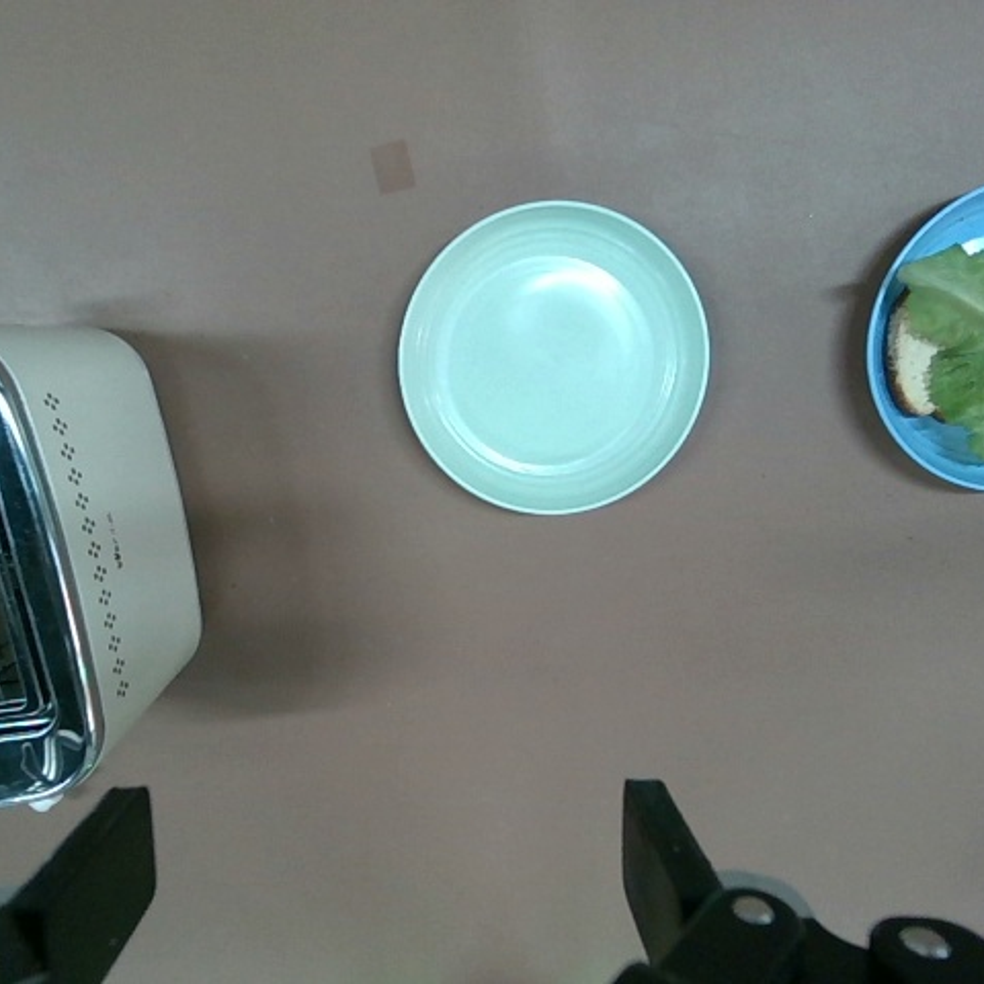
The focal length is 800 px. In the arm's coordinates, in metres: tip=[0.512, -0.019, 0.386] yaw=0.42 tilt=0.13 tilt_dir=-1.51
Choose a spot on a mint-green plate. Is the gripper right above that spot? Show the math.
Mint-green plate: at (552, 339)
Spot straight below the gripper: (453, 475)
Offset right in the picture: about 0.066 m
Offset up in the picture: about 0.088 m
Picture right, in the arm's axes = (cos(yaw), sin(yaw)) = (cos(0.42), sin(0.42)) = (0.913, 0.408)
Picture up, in the arm's axes = (-sin(yaw), cos(yaw)) = (-0.408, 0.913)
Move = offset right * picture right + offset up * picture up = 0.066 * (0.913, 0.408) + 0.088 * (-0.408, 0.913) = (0.024, 0.107) m
Target = tip + move = (0.512, -0.019) + (0.024, 0.107) = (0.536, 0.088) m
Distance to move = sqrt(0.024^2 + 0.107^2) = 0.110 m
Lined up (within 0.02 m)? 0.110 >= 0.02, so no
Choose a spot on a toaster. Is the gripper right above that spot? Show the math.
Toaster: at (7, 452)
Spot straight below the gripper: (453, 475)
Offset right in the picture: about -0.204 m
Offset up in the picture: about 0.044 m
Picture right, in the arm's axes = (cos(yaw), sin(yaw)) = (cos(0.42), sin(0.42)) = (0.913, 0.408)
Picture up, in the arm's axes = (-sin(yaw), cos(yaw)) = (-0.408, 0.913)
Move = offset right * picture right + offset up * picture up = -0.204 * (0.913, 0.408) + 0.044 * (-0.408, 0.913) = (-0.204, -0.043) m
Target = tip + move = (0.512, -0.019) + (-0.204, -0.043) = (0.308, -0.062) m
Distance to move = sqrt((-0.204)^2 + (-0.043)^2) = 0.208 m
Lined up (within 0.02 m)? 0.208 >= 0.02, so no
